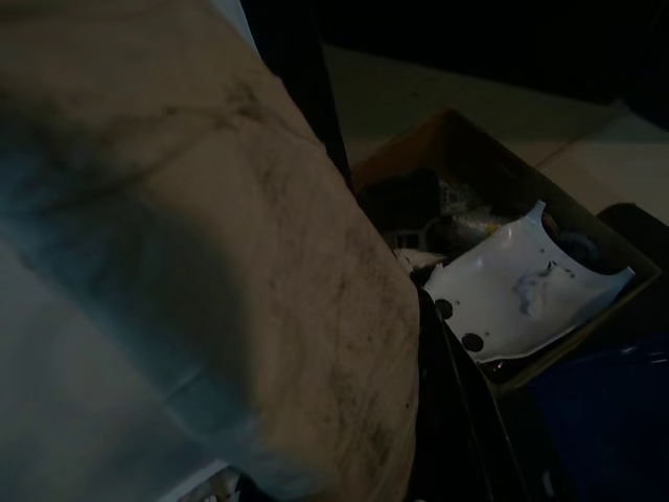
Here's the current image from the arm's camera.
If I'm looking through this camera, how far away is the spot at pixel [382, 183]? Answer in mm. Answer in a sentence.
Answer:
The camera is 883 mm from the spot at pixel [382, 183].
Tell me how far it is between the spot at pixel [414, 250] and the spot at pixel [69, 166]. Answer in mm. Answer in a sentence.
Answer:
It's about 753 mm.
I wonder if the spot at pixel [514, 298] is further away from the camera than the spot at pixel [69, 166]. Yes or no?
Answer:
Yes
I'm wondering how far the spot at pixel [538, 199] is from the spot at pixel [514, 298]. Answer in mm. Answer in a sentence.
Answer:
They're about 196 mm apart.
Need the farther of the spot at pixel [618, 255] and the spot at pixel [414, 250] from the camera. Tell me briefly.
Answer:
The spot at pixel [414, 250], I'd say.
